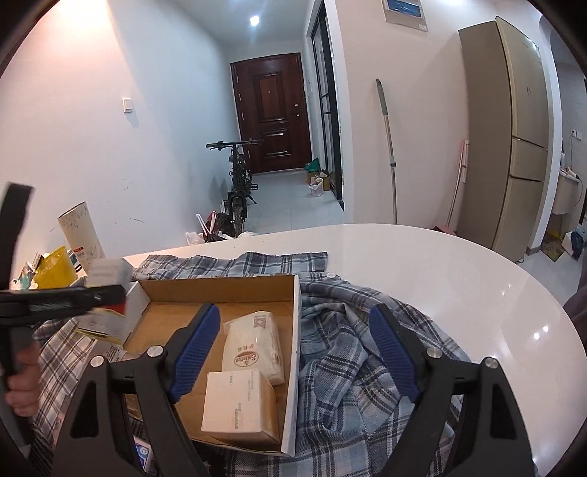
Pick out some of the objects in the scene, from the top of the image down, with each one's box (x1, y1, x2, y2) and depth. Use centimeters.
- brown wooden door: [231, 53, 311, 174], 327.2 cm
- black bicycle: [206, 139, 263, 237], 228.8 cm
- mop: [433, 140, 469, 236], 140.1 cm
- white plastic bag: [309, 177, 324, 196], 271.5 cm
- white plastic bag: [186, 232, 205, 245], 161.1 cm
- plaid shirt: [33, 252, 468, 477], 13.7 cm
- open cardboard box: [124, 275, 301, 456], 27.5 cm
- white plastic package: [222, 311, 285, 386], 18.9 cm

